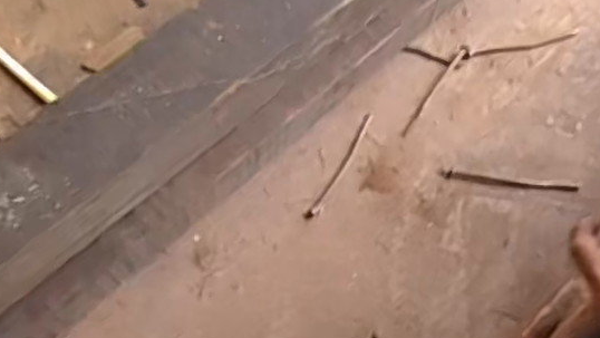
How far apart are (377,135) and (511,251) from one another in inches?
5.43

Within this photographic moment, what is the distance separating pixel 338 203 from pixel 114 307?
181mm

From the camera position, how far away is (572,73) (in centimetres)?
61.1

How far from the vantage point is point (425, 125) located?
592 millimetres

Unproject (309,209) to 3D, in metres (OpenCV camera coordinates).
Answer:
(0.007, 0.031, 0.564)

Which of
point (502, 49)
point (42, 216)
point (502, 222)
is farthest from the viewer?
point (502, 49)

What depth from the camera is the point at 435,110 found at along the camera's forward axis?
59.8cm

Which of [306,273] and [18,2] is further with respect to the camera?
[18,2]

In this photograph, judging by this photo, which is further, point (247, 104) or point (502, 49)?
point (502, 49)

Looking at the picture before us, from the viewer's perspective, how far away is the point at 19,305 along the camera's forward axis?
46.9 centimetres

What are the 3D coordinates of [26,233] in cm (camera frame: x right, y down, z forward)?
(-16.2, 3.8, 44.5)

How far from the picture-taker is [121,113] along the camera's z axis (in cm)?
47.4

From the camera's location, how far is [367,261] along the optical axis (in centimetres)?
54.6

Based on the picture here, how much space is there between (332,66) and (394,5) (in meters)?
0.07

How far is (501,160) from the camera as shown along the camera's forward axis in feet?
1.89

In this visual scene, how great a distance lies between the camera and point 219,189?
0.53m

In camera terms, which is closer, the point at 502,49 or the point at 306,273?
the point at 306,273

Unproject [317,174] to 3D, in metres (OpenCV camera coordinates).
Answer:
(0.014, 0.004, 0.576)

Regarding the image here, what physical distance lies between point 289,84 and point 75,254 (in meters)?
0.18

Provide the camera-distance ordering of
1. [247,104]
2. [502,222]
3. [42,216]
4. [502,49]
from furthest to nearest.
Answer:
[502,49] → [502,222] → [247,104] → [42,216]

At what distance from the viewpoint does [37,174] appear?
458mm

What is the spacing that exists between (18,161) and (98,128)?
0.167ft

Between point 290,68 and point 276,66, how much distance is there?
0.047 ft
